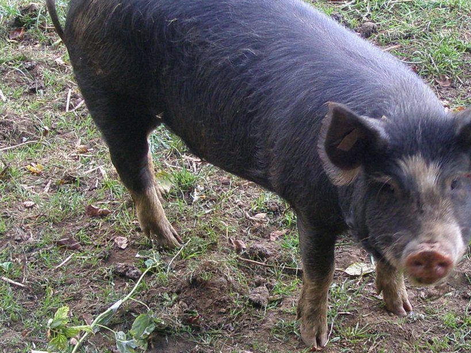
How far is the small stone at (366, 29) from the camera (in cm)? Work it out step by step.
Opposite edges: (358, 31), (376, 31)
Actual span ≈ 14.7 cm
Span in the image = 376 - 358 = 18 px
Focal length ≈ 760 px
Distance from the camera = focal length * actual span / span in the image = 760 * 14.7 / 18 = 620.7 cm
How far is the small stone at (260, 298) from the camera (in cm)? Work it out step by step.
Opposite edges: (261, 285), (260, 307)
Actual span ≈ 12.7 cm
Span in the image = sqrt((261 - 260)^2 + (307 - 285)^2) = 22 px
Distance from the camera = focal length * actual span / span in the image = 760 * 12.7 / 22 = 438.7 cm
